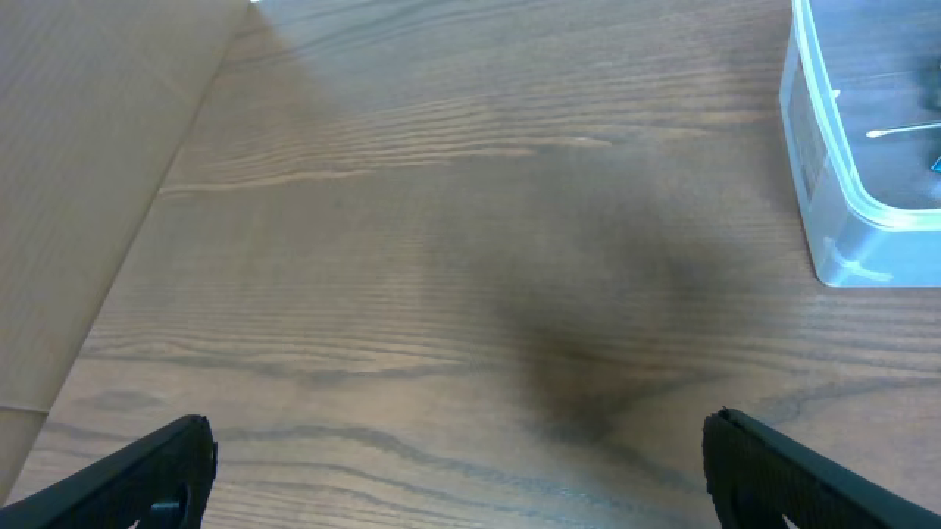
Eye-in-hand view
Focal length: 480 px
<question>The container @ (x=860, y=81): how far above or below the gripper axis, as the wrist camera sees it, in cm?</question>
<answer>4.2 cm up</answer>
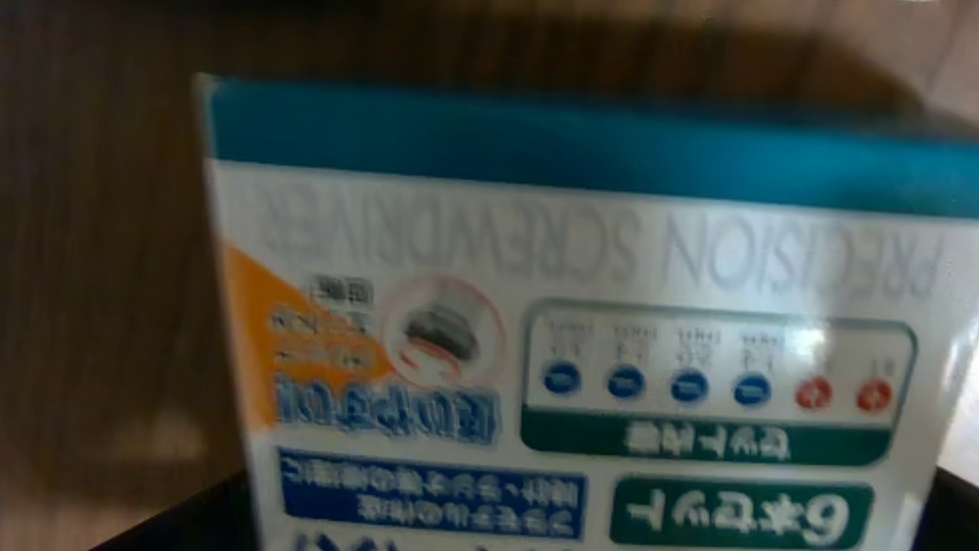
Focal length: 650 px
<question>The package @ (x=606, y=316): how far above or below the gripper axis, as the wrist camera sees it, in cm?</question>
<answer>4.2 cm up</answer>
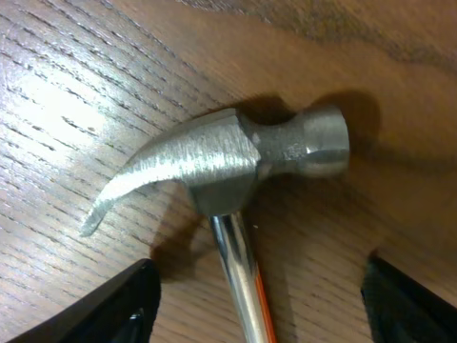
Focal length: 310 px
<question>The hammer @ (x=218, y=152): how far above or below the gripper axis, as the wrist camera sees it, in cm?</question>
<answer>4.6 cm up</answer>
